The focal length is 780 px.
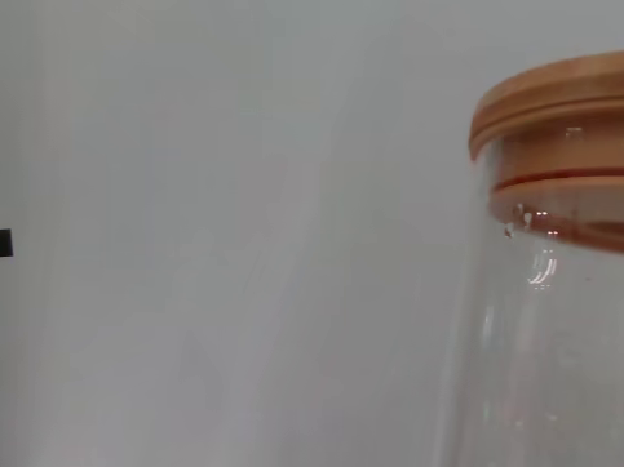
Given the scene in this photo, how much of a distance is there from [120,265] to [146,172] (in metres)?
0.055

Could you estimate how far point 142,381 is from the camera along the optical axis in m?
0.427

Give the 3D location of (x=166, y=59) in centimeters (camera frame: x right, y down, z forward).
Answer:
(-8.4, -10.0, 45.2)

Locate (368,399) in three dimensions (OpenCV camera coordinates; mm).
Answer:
(26, 76, 359)

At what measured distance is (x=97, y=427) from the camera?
440 mm

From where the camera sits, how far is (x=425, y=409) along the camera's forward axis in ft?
1.131

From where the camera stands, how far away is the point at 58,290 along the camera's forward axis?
47.0 cm

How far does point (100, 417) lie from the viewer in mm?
439

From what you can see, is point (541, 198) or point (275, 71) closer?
point (541, 198)

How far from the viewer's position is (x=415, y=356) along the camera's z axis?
351mm

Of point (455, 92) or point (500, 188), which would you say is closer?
point (500, 188)

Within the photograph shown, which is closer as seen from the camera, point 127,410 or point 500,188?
point 500,188

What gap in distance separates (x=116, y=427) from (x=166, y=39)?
220 millimetres

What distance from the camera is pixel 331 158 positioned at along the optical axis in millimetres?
386

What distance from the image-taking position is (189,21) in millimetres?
446

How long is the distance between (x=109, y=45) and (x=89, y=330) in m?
0.171

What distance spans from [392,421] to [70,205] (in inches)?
9.48

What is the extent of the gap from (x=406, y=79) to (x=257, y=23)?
3.84 inches

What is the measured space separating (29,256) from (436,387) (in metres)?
0.274

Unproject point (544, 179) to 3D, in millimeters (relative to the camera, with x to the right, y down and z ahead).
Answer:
(71, -16, 238)

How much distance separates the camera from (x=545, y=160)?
0.235 metres
